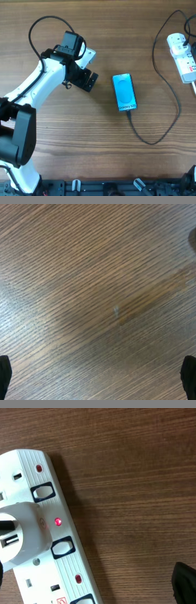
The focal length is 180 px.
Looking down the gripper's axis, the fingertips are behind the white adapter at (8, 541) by 3.4 cm.
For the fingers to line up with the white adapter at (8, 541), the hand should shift 5.8 cm to the left.
